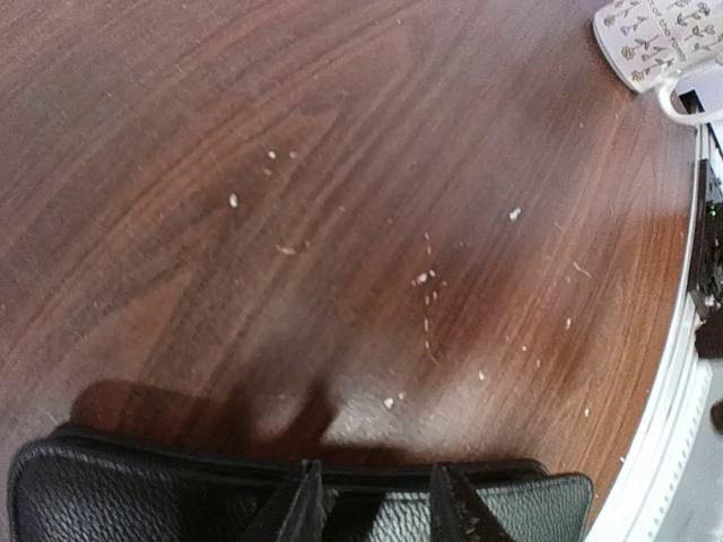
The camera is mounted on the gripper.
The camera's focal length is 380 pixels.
<question>How far is pixel <388, 132> located from the white mug seen at <662, 45> in inches?</question>
<answer>Approximately 10.2 inches.</answer>
<question>Give me the direct distance from pixel <597, 277> to the case seen at <136, 497>. Report lengths in inches.</question>
<answer>Approximately 9.2 inches.</answer>
<question>Is the white mug seen at <662, 45> in front of pixel <388, 132>, as seen from the camera? (yes/no)</question>
<answer>No.</answer>
<question>depth of the case seen at <136, 497>
Report lengths in inches.</question>
<answer>Approximately 3.1 inches.</answer>
<question>From the camera, how far is pixel <112, 478> in inches?</question>
<answer>Approximately 3.1 inches.</answer>
<question>Is pixel <64, 420> more remote from the camera than pixel <284, 519>? (yes/no)</question>
<answer>Yes.</answer>
<question>What's the depth to pixel <597, 277> in inches?</question>
<answer>Approximately 7.6 inches.</answer>
<question>Any idea how far pixel <64, 420> is from pixel <112, 478> in inches?</question>
<answer>Approximately 1.3 inches.</answer>
